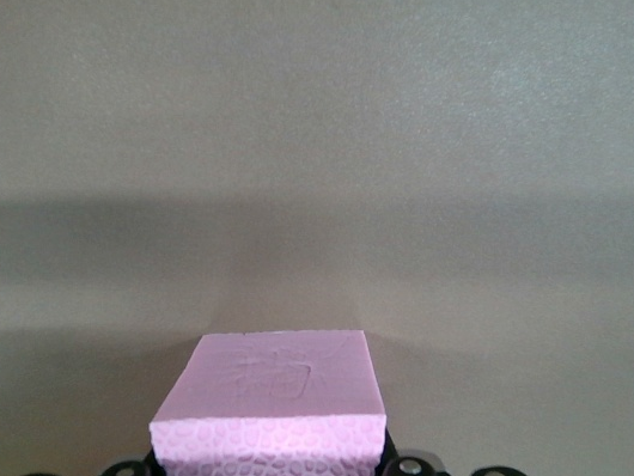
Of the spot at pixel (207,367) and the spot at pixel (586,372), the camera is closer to the spot at pixel (207,367).
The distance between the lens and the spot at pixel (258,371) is 136 millimeters.
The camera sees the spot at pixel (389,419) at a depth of 179 millimeters.
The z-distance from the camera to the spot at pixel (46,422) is 176 millimeters.
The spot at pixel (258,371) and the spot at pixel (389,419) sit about 70 millimeters from each other.
